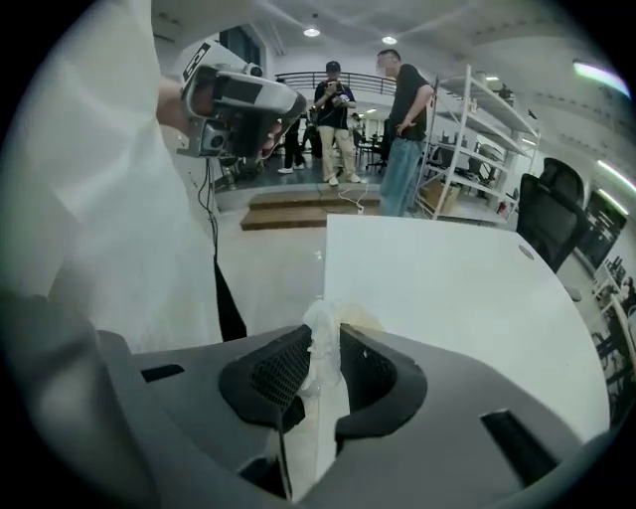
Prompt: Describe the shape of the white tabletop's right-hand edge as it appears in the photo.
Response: The right-hand edge of the white tabletop looks curved.

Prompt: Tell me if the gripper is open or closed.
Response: Slightly open, around a whitish object

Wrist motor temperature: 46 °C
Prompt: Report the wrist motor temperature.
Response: The wrist motor temperature is 46 °C.

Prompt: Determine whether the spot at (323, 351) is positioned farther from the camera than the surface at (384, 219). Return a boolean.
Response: false

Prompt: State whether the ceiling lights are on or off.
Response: Turned on

